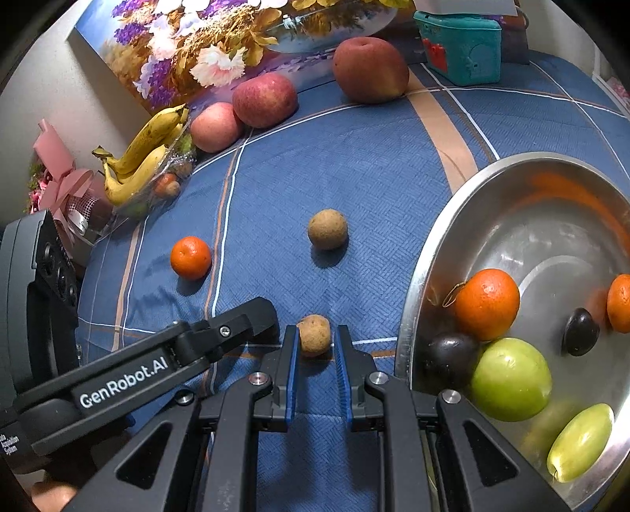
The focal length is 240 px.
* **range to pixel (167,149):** 249 mm
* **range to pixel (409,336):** 97 mm
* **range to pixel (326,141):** 196 mm
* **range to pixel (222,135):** 251 mm
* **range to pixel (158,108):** 259 mm
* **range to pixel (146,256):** 273 mm
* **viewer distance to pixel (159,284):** 236 mm
